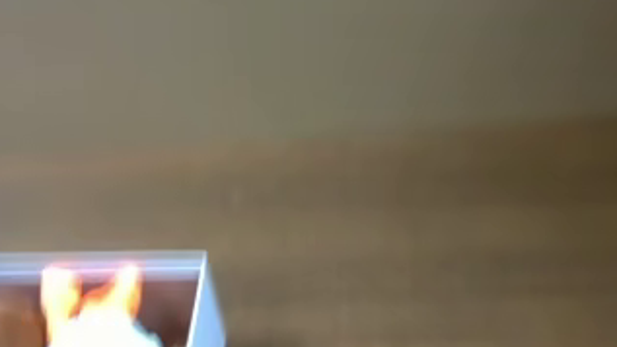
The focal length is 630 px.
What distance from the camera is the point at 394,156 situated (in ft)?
2.208

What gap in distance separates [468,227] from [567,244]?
89 mm

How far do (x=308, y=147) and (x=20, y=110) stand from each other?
1.002ft

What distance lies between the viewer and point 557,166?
64.2 cm

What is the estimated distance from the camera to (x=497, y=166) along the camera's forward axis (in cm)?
64.9

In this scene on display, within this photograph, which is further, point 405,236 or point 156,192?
point 156,192

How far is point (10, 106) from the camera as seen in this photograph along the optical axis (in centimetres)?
67.7

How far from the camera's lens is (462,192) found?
622 millimetres

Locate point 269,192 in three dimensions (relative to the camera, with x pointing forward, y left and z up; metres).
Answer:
(0.639, 0.038, -0.020)

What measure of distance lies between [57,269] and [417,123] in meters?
0.412

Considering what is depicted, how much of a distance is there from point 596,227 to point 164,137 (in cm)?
45.2

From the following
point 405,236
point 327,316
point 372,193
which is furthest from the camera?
point 372,193

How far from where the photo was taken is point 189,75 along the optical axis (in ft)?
2.175

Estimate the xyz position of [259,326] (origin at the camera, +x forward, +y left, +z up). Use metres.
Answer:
(0.505, 0.039, -0.124)

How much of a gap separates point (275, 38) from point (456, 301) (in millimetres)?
311

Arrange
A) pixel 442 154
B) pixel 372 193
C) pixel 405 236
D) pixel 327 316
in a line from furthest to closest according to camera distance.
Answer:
pixel 442 154 > pixel 372 193 > pixel 405 236 > pixel 327 316

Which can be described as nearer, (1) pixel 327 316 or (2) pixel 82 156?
(1) pixel 327 316

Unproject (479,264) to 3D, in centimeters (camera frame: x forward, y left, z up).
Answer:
(54.3, -15.0, -7.9)

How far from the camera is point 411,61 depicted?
0.661m

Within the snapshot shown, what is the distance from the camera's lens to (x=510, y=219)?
0.584 metres

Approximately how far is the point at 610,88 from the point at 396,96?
0.766 ft

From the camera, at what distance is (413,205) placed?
608 mm

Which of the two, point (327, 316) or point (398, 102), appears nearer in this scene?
point (327, 316)
